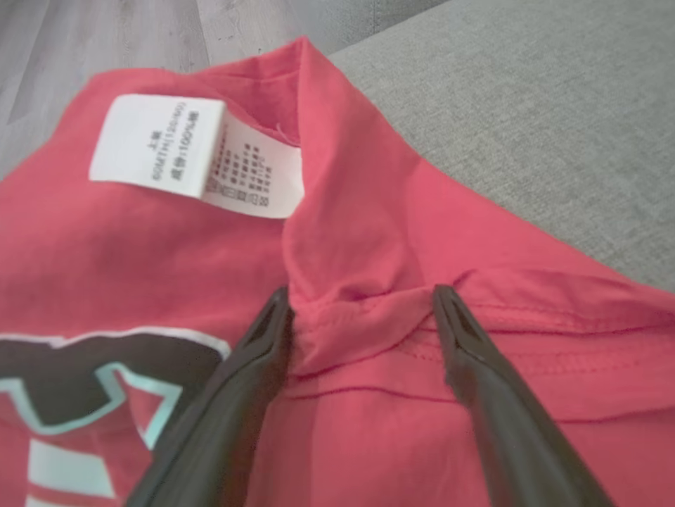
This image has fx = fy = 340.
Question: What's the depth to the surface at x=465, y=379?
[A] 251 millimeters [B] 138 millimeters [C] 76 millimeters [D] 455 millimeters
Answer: [C]

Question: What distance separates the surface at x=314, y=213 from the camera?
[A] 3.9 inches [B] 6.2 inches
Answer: [A]

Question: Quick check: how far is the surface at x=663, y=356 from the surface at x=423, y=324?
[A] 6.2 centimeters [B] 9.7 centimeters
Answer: [A]

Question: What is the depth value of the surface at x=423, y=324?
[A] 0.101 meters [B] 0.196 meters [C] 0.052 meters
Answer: [A]

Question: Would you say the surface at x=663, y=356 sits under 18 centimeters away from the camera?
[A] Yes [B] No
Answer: [A]

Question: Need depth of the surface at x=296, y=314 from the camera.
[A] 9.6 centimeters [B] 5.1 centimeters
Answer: [A]

